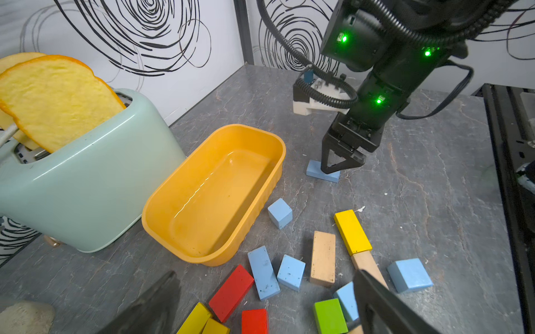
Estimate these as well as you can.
Which direction, left or right as seen by the camera, moves the blue brick located at (266,282) horizontally farther from the light-blue cube located at (409,276)? Format: JSON Answer: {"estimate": "left"}
Listing the blue cube located at (279,211) and the light-blue cube located at (409,276) by position from left to right, someone accidentally reversed the order. Which ended up last, the blue cube located at (279,211) or the light-blue cube located at (409,276)? Format: JSON Answer: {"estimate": "the blue cube"}
When a scanner sweeps this picture from top to bottom, does it reach the blue cube located at (279,211) earlier than the light-blue cube located at (409,276)? Format: JSON Answer: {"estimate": "yes"}
